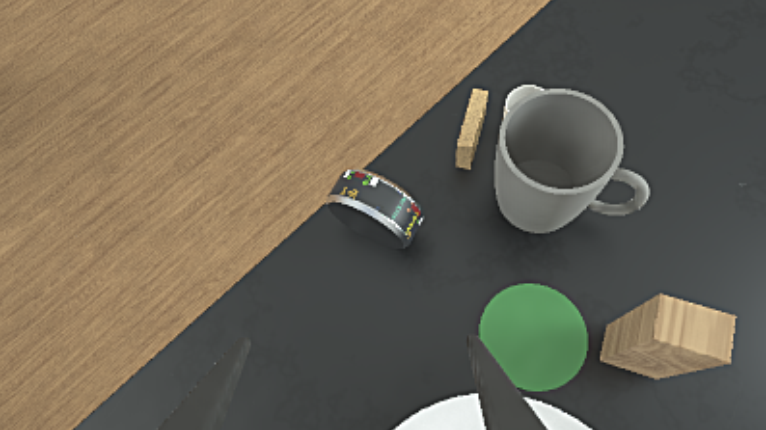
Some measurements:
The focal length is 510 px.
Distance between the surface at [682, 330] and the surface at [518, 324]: 0.147 m
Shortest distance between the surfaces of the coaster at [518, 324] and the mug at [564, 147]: 0.050 m
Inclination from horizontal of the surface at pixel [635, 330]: 90°
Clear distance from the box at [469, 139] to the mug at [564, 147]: 0.026 m
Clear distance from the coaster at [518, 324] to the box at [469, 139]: 0.127 m
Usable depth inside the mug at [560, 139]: 0.100 m
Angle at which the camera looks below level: 67°
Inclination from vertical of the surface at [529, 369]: 90°
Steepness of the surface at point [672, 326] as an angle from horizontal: 0°
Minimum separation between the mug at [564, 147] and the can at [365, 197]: 0.071 m
